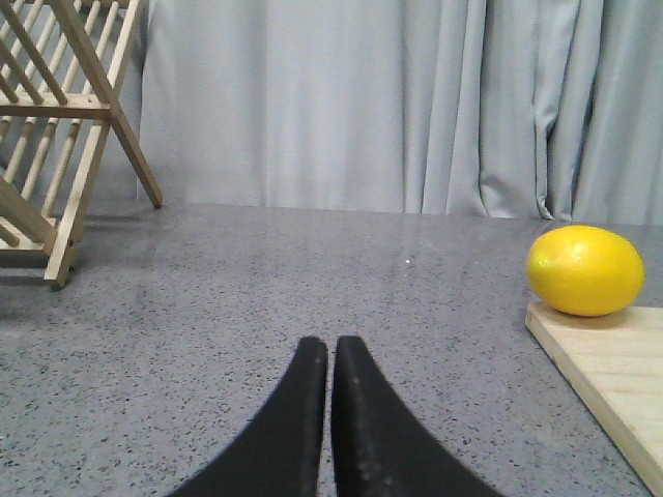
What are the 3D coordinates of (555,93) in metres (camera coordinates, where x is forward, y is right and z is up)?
(0.656, 0.285, 0.171)

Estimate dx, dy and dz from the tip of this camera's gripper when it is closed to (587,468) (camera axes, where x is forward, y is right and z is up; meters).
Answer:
(0.139, 0.127, -0.086)

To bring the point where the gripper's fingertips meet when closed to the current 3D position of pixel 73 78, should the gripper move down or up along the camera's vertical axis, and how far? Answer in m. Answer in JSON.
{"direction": "up", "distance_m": 0.197}

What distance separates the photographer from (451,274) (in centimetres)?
50.3

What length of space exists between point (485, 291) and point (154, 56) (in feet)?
1.655

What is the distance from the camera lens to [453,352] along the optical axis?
35.8 cm

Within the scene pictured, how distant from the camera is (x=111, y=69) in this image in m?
0.551

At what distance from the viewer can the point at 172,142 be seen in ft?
2.307

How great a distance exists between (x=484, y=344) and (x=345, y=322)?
0.103 meters

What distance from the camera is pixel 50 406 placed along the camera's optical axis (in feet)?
0.932

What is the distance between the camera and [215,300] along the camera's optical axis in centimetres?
42.4

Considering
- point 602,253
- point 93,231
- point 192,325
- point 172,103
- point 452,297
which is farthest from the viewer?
point 172,103

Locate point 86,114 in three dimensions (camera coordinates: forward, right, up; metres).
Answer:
(0.503, -0.240, 0.111)

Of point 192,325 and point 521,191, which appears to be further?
point 521,191

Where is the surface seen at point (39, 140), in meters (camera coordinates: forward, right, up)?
(0.536, -0.304, 0.091)

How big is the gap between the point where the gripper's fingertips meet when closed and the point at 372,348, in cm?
24.9

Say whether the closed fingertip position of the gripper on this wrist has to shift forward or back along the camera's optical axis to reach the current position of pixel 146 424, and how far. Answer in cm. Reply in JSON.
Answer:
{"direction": "forward", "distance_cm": 15.7}

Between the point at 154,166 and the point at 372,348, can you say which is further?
the point at 154,166

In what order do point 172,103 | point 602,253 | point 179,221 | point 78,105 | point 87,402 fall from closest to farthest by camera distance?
point 87,402 → point 602,253 → point 78,105 → point 179,221 → point 172,103

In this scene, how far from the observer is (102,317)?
1.270ft

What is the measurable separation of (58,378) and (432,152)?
1.740ft

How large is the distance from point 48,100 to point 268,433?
1.716 ft

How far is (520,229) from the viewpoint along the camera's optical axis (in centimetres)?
67.2

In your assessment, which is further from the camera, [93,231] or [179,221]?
[179,221]

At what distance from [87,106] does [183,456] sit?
1.227 ft

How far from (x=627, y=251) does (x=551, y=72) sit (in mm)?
370

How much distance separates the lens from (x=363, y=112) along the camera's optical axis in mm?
687
